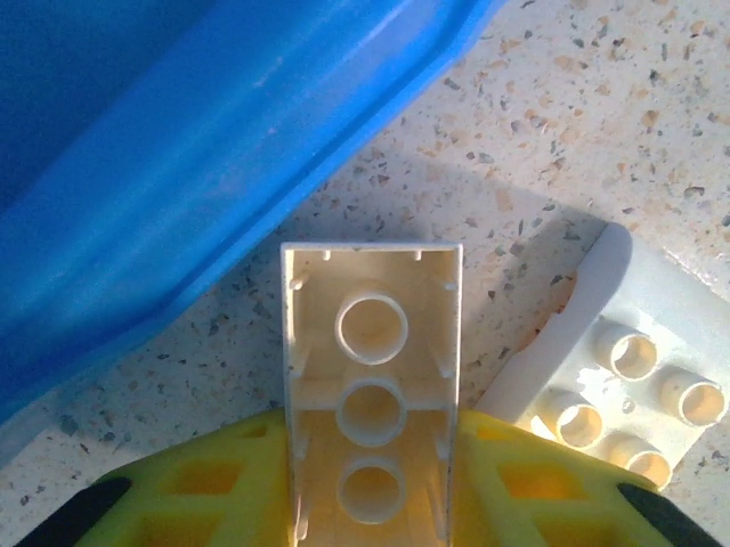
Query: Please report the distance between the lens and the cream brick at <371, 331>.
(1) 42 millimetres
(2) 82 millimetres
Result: (2)
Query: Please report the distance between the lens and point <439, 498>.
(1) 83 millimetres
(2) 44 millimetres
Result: (1)
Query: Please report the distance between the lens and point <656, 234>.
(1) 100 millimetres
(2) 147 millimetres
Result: (1)
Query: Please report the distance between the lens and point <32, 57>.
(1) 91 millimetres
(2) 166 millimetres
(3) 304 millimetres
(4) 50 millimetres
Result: (1)
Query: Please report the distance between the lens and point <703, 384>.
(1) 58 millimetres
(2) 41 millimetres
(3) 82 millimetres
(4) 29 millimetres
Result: (3)
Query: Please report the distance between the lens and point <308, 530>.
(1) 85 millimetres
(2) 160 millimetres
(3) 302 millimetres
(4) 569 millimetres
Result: (1)
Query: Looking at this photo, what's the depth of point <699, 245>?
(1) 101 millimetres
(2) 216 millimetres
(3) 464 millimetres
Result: (1)
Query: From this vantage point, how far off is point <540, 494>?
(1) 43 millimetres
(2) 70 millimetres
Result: (2)
